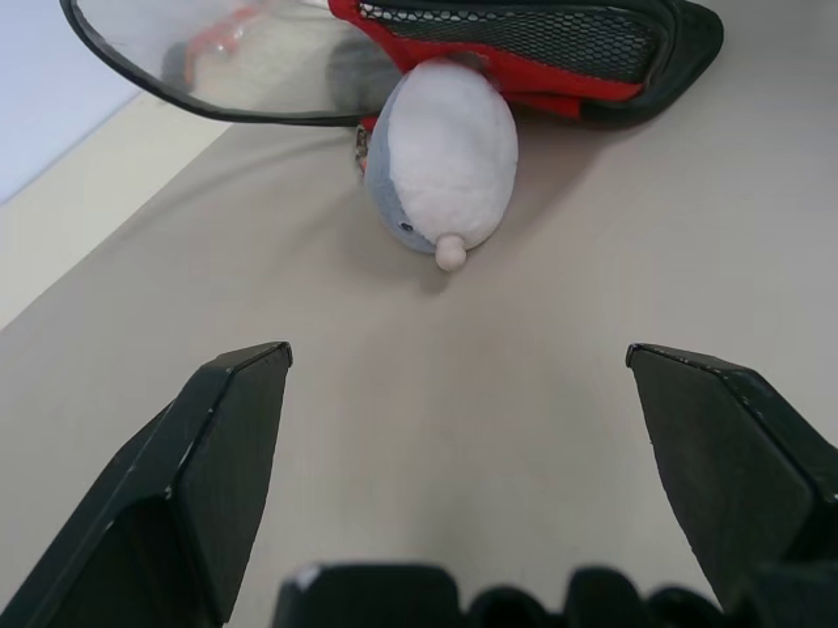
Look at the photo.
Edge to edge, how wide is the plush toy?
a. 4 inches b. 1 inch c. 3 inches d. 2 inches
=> c
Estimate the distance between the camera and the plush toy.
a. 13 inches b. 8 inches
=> b
